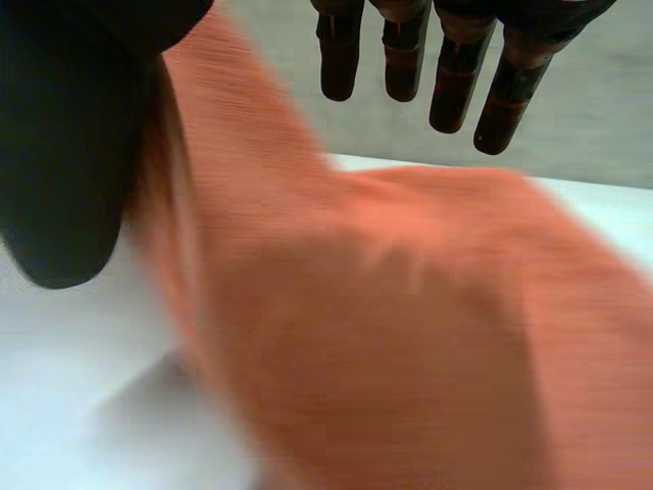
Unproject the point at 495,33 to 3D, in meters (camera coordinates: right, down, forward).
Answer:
(0.233, -0.282, 0.539)

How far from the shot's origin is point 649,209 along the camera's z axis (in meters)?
0.42

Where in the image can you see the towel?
[408, 326]

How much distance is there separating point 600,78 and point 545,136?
91 mm

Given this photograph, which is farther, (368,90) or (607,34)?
(368,90)

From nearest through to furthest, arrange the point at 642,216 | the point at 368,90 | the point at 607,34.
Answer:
the point at 642,216 → the point at 607,34 → the point at 368,90

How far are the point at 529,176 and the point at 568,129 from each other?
7.8 cm

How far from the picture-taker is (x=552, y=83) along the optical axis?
534 mm

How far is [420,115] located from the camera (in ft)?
1.99

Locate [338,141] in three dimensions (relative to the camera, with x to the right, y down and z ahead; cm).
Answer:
(2.5, -16.6, 66.6)

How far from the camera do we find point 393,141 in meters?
0.63

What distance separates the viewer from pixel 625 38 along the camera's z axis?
0.49 meters

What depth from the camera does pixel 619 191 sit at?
1.666 ft

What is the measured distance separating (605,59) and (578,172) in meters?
0.14

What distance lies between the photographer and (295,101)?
2.199ft

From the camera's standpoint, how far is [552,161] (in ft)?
1.85

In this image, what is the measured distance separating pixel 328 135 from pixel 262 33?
0.642ft
